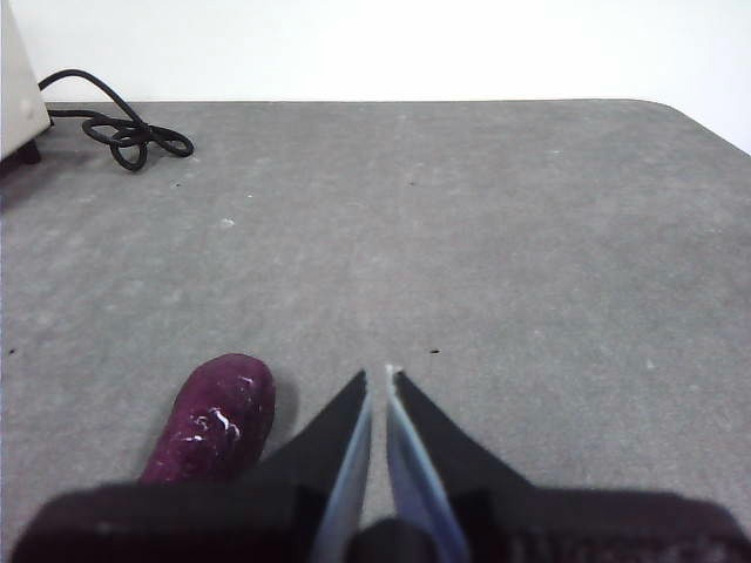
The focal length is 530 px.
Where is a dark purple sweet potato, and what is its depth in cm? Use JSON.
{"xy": [215, 433], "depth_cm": 21.6}
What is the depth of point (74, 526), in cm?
5.1
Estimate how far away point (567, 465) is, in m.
0.253
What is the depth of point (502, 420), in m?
0.275
